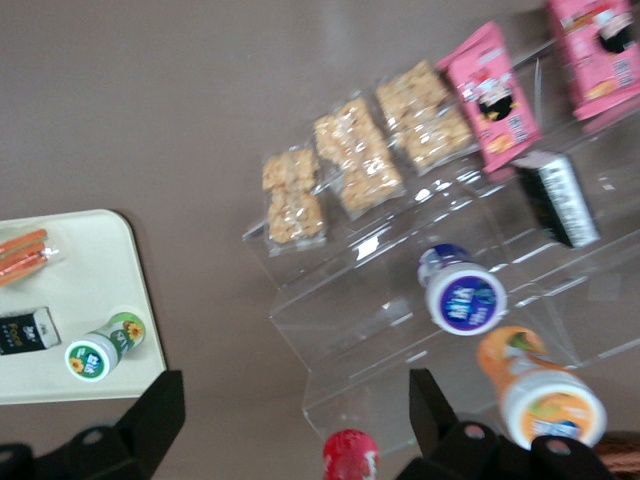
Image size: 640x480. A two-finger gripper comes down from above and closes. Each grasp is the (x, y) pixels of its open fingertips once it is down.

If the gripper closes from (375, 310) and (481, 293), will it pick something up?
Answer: No

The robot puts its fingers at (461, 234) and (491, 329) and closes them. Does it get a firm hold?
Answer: No

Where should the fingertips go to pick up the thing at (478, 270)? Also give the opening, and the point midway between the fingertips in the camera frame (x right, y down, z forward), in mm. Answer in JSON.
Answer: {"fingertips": [[417, 312], [501, 264]], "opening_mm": 77, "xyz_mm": [111, 40, 319]}

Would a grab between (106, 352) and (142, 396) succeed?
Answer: No

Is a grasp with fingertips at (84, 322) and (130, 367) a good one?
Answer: Yes

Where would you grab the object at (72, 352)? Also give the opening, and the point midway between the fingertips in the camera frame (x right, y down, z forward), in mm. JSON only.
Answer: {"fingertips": [[81, 325], [123, 371]], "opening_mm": 76, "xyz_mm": [-273, 133, 471]}

